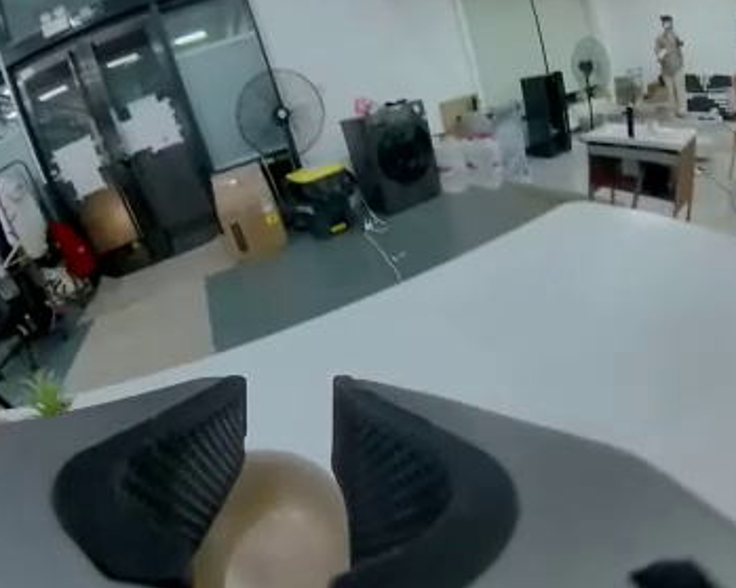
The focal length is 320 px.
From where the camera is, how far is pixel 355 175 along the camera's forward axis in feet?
10.31

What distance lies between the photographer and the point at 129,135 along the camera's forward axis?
96.29 inches

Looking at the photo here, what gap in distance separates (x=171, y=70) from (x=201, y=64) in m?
0.33

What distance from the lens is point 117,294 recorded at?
8.523ft

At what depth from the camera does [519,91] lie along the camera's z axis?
4220 mm

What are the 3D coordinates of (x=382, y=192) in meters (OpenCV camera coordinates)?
(0.158, -0.920, 2.888)

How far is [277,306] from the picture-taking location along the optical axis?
2049 mm

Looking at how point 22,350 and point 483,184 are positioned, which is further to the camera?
point 483,184

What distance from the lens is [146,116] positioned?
2445 mm

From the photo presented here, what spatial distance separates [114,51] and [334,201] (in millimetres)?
2836

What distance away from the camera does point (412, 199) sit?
305.9cm

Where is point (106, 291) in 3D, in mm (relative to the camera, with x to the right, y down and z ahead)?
(-2693, 97, 2666)

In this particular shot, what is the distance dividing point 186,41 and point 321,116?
5.655 feet

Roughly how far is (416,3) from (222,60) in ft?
8.11

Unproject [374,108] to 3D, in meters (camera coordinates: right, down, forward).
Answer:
(0.123, -1.694, 2.677)

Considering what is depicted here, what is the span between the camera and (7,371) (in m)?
1.65

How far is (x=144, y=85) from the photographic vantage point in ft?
7.49

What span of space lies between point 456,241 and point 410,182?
0.90m

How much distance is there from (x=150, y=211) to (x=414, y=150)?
2.90 m

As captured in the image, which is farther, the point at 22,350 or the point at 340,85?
the point at 340,85
